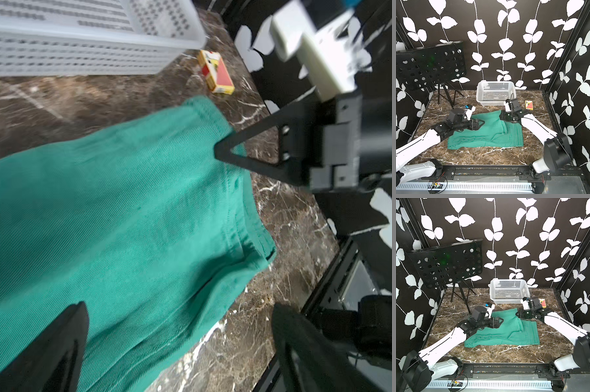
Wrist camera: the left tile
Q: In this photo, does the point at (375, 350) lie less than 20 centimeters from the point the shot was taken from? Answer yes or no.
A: No
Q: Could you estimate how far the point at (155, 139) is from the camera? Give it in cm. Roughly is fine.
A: 20 centimeters
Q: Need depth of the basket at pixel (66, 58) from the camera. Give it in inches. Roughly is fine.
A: 10 inches
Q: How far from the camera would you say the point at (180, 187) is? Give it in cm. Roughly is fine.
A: 22 centimeters
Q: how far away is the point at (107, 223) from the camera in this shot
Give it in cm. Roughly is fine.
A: 19 centimeters
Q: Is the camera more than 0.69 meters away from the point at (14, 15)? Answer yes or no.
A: No
